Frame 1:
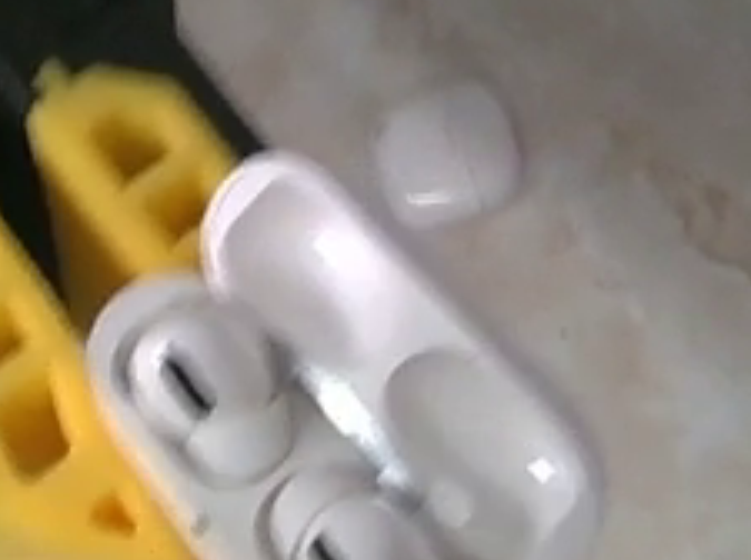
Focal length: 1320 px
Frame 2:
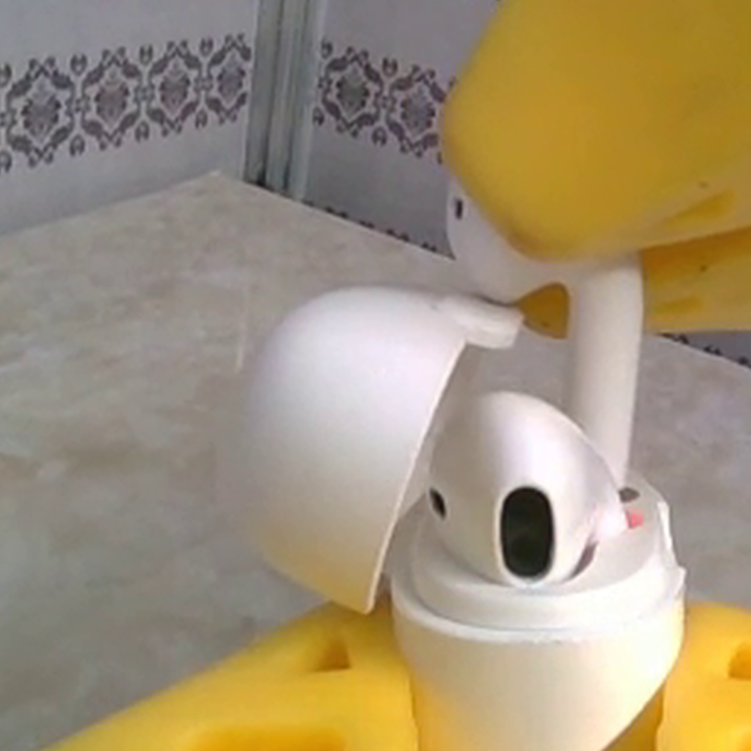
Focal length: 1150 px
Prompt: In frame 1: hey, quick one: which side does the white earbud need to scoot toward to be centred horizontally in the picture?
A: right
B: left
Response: A: right

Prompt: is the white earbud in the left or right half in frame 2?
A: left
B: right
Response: B: right

